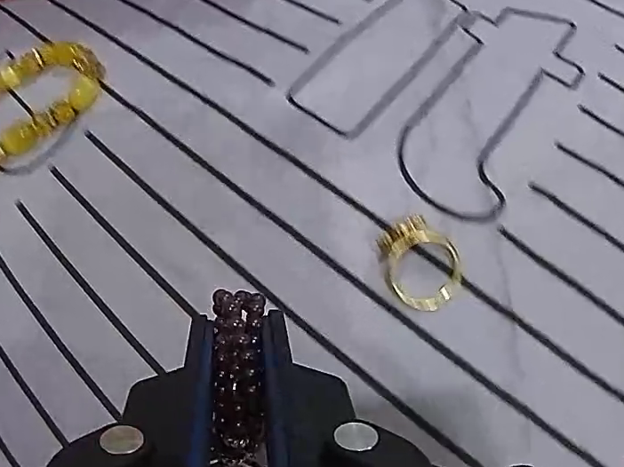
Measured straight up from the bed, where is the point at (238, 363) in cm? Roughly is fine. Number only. 3
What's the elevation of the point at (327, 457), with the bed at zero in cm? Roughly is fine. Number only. 6
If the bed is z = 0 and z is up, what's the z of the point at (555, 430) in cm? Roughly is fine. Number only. 0
